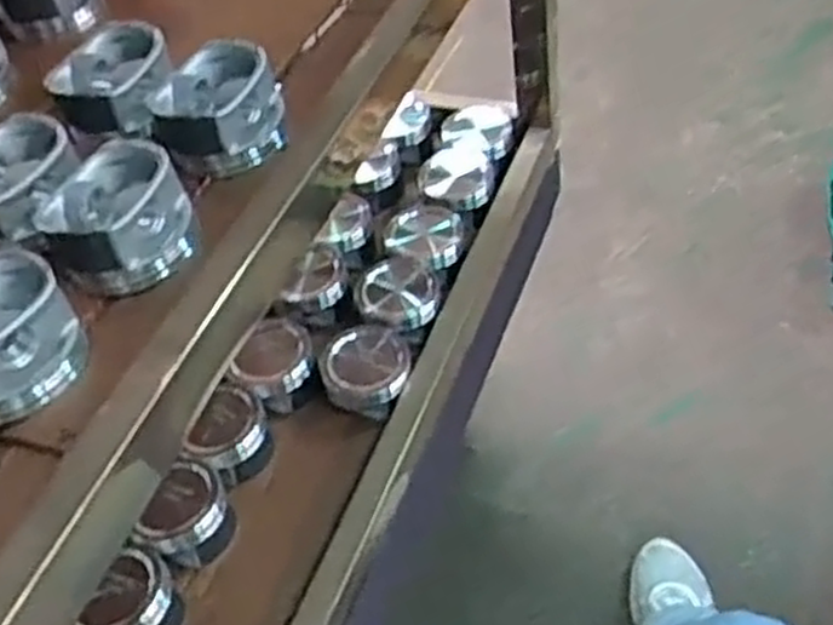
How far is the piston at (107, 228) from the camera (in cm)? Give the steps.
Opposite edges: (50, 257), (184, 185)
True span: about 8.4 cm
Span in the image = sqrt((184 - 50)^2 + (257 - 185)^2) = 152 px
Focal length: about 940 px
Depth = focal length * true span / span in the image = 940 * 8.4 / 152 = 51.9 cm
